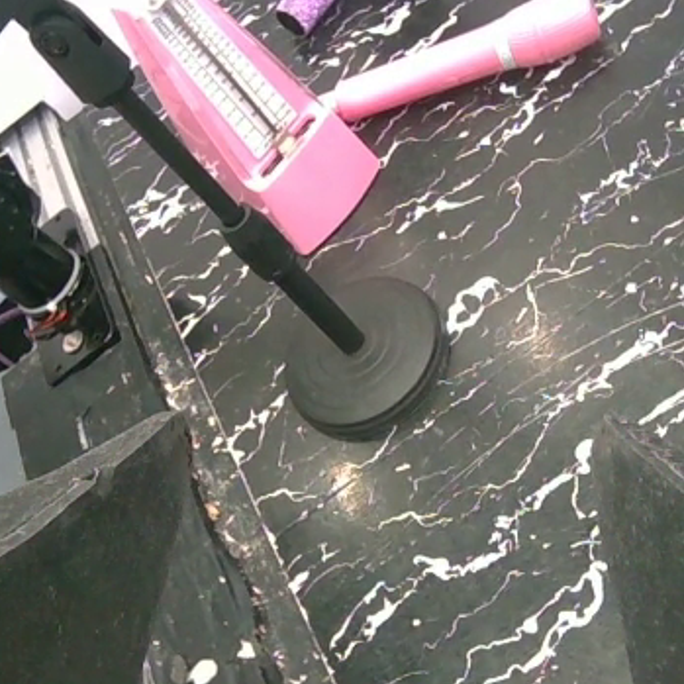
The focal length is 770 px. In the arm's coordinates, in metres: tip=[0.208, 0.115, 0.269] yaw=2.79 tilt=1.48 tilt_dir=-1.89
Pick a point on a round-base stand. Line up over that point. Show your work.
Round-base stand: at (351, 394)
Spot straight below the gripper: (619, 672)
Gap right in the image ≈ -0.129 m
Gap up in the image ≈ 0.164 m
Image right, in the arm's axes = (cos(yaw), sin(yaw)) = (cos(2.79), sin(2.79)) = (-0.939, 0.344)
Image up, in the arm's axes = (-sin(yaw), cos(yaw)) = (-0.344, -0.939)
Move = gap right × image right + gap up × image up = -0.129 × (-0.939, 0.344) + 0.164 × (-0.344, -0.939) = (0.065, -0.198) m
New position = tip + move = (0.208, 0.115) + (0.065, -0.198) = (0.273, -0.083) m
Distance to move = √(0.065² + (-0.198)²) = 0.208 m
Lined up already (within 0.02 m)? 0.208 ≥ 0.02, so no
